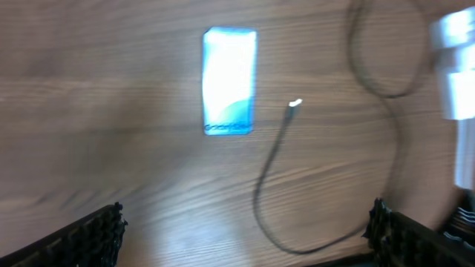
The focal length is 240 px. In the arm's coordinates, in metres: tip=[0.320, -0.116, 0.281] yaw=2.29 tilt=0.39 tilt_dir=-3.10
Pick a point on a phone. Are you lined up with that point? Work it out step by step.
Phone: at (230, 43)
Where the gripper would land: (189, 127)
Error right in the image ≈ 0.060 m
Error up in the image ≈ 0.127 m
Image right, in the arm's axes = (cos(yaw), sin(yaw)) = (cos(2.29), sin(2.29)) = (-0.659, 0.752)
Image up, in the arm's axes = (-sin(yaw), cos(yaw)) = (-0.752, -0.659)
Move = error right · image right + error up · image up = 0.060 · (-0.659, 0.752) + 0.127 · (-0.752, -0.659) = (-0.135, -0.039) m
New position = tip + move = (0.320, -0.116) + (-0.135, -0.039) = (0.185, -0.155) m
Length of the move = √((-0.135)² + (-0.039)²) = 0.141 m
Lined up (within 0.02 m)? 0.141 ≥ 0.02, so no
